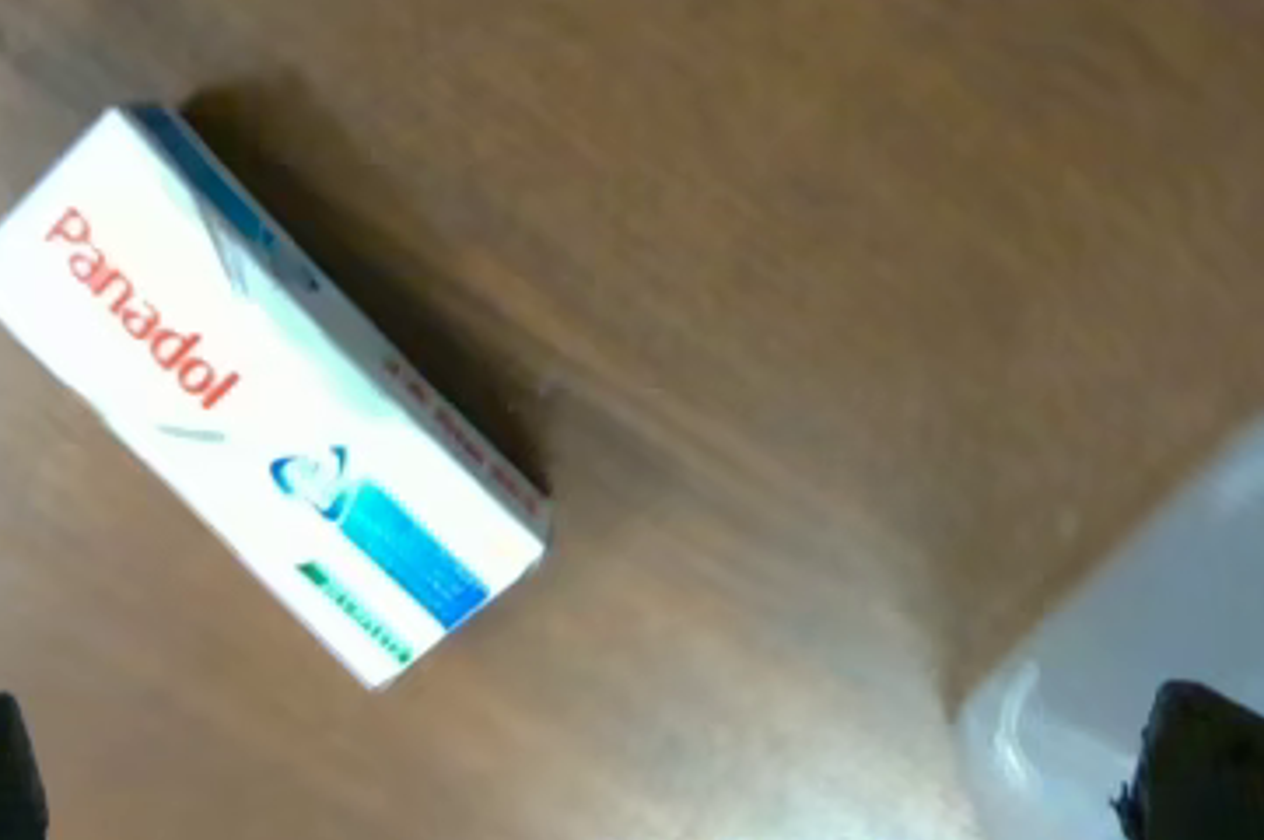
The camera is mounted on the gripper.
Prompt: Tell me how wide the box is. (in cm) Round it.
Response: 5cm.

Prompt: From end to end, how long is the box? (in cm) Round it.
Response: 12cm.

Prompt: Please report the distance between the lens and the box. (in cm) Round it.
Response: 22cm.

